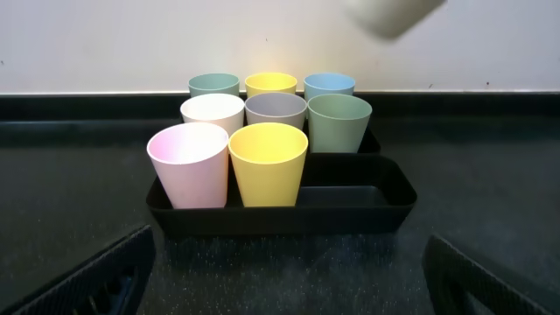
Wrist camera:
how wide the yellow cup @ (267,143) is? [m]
0.064
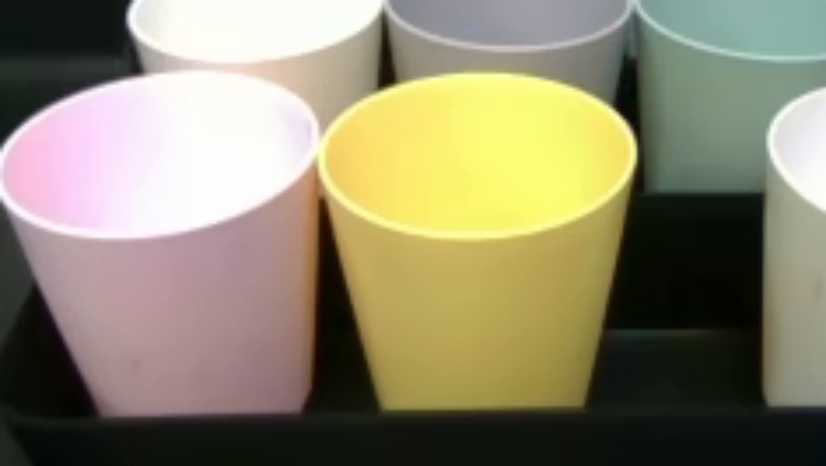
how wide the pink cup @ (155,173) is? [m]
0.065
